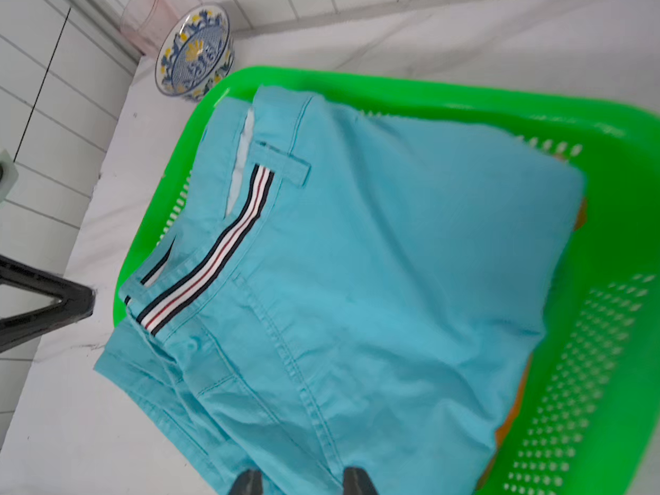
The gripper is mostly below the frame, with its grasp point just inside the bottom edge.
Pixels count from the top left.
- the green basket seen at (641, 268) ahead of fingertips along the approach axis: 10.1cm.
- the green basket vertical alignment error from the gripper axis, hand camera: 1.6cm up.
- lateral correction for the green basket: Right.
